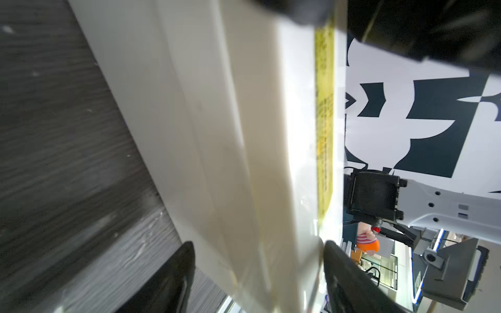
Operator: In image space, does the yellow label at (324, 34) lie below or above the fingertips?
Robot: above
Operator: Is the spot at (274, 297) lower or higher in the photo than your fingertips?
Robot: lower
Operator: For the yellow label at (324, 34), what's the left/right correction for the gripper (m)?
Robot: 0.025 metres right
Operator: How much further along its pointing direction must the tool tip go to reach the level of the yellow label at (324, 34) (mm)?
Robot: 10 millimetres
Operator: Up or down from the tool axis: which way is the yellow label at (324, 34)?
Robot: up
